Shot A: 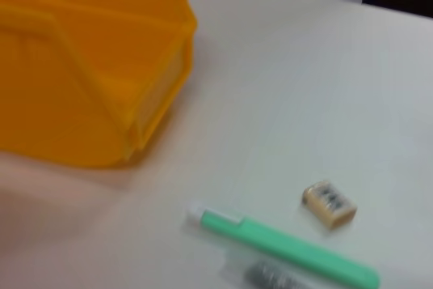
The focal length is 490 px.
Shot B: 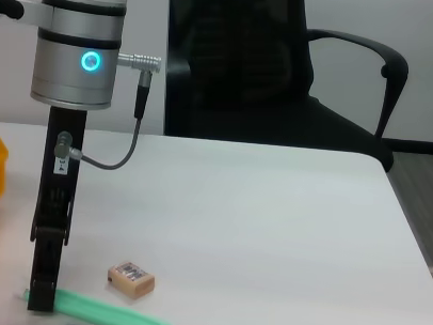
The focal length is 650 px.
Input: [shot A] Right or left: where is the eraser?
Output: Right.
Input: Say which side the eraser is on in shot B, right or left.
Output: Left.
